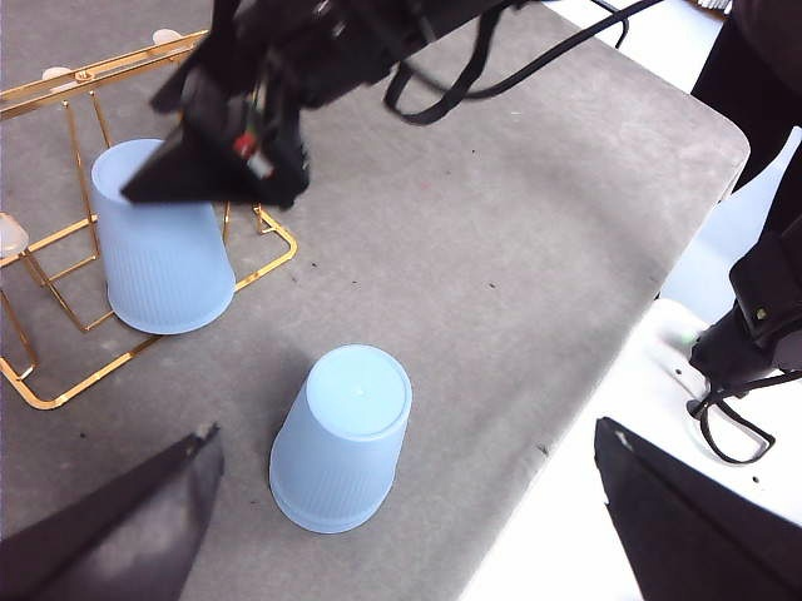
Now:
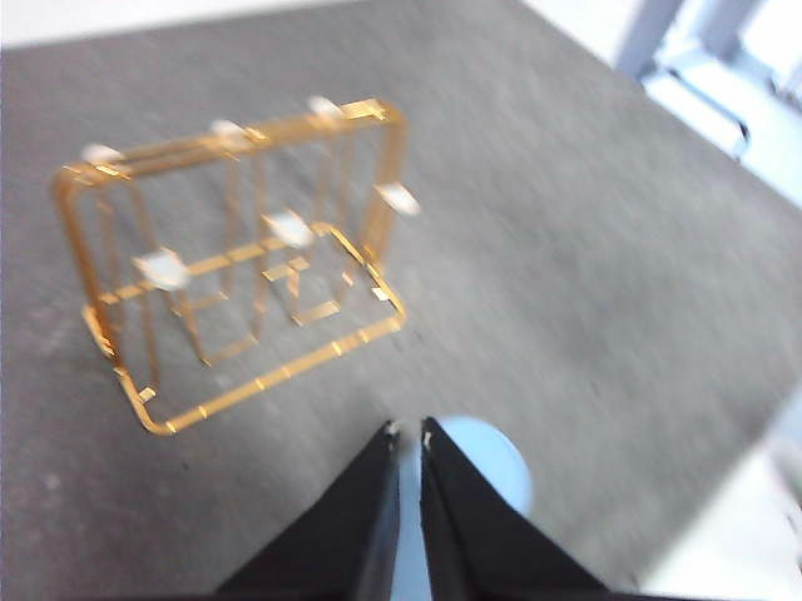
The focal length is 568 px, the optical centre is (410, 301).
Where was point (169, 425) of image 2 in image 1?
[59, 398]
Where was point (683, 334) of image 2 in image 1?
[571, 222]
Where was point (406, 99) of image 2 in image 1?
hidden
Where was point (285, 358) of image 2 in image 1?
hidden
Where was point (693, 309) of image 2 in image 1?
[579, 196]
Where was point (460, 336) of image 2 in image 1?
[355, 258]
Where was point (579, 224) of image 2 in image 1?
[462, 129]
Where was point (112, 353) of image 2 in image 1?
out of view
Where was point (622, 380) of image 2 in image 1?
[518, 273]
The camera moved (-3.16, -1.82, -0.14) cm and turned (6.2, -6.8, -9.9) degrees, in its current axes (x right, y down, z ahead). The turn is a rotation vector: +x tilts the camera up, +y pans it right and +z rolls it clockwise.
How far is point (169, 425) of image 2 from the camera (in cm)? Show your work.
Match in image 1: (59, 398)
Lens distortion: small
Without the rotation = (59, 398) rotated by (-6.2, 6.8, 9.9) degrees = (125, 400)
Disparity in x = 125 − 169 = -44 px
Pixels from centre = 125 − 410 = -285 px
Depth = (focal length × move right − pixels from centre × move ahead) / disparity = (568 × (-3.16) − (-285) × (-0.14)) / (-44) = (-1794.88 − 39.9) / (-44) = -1834.78 / (-44) = 41.7 cm
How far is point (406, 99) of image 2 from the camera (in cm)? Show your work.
Match in image 1: hidden, so can't triangulate
Depth by eye ≈ 74.3 cm
